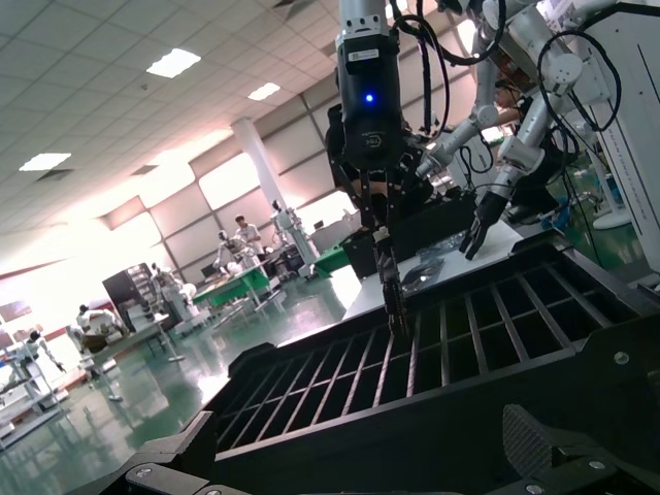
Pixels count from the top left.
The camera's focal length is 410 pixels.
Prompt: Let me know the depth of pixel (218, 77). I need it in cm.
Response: 606.3cm

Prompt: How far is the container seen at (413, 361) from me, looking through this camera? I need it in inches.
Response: 18.9in

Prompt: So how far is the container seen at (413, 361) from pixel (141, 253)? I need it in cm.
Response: 835.3cm

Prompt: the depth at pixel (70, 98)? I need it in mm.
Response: 4737mm

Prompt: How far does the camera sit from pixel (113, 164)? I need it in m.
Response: 6.960m

